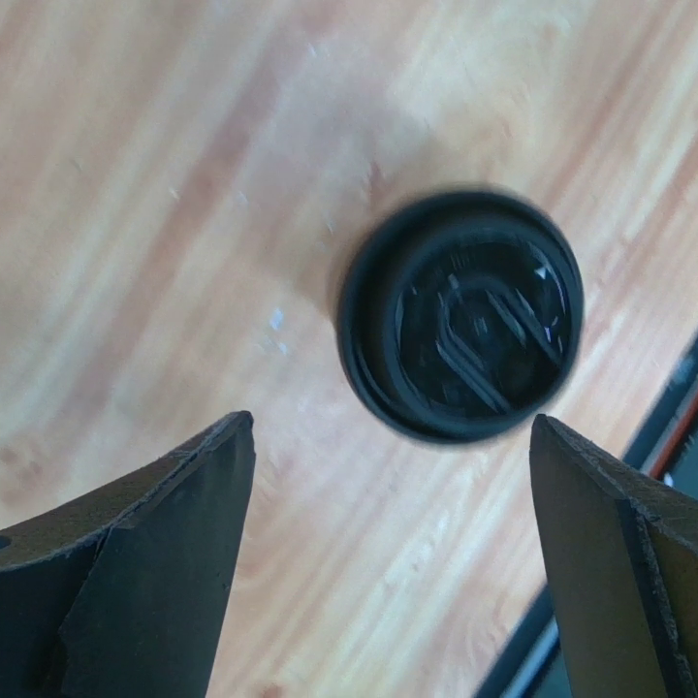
The fingertips would draw even with the black lid after a forward move of 5.6 cm.
The left/right displacement of the black lid relative to the tool tip is 2.1 cm right.
